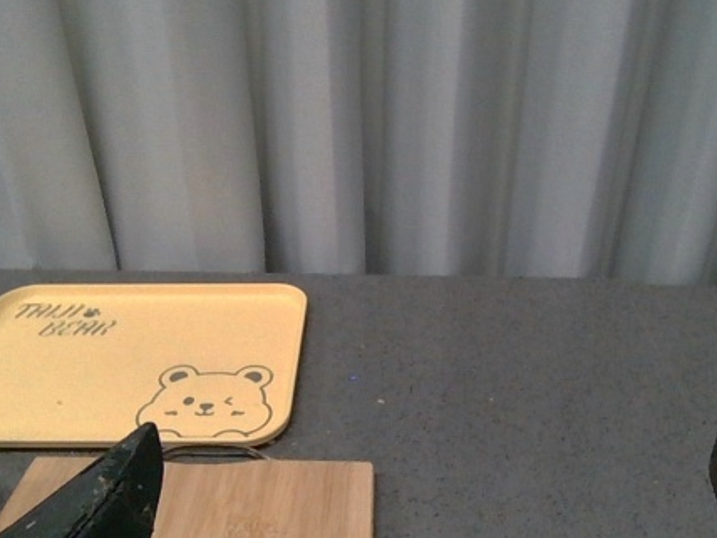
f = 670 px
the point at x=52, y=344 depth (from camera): 62 cm
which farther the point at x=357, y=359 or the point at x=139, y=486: the point at x=357, y=359
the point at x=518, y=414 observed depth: 53 cm
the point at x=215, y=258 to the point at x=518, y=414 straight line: 37 cm
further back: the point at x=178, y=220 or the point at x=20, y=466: the point at x=178, y=220
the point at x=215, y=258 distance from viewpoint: 73 cm
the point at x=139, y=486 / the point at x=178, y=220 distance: 65 cm
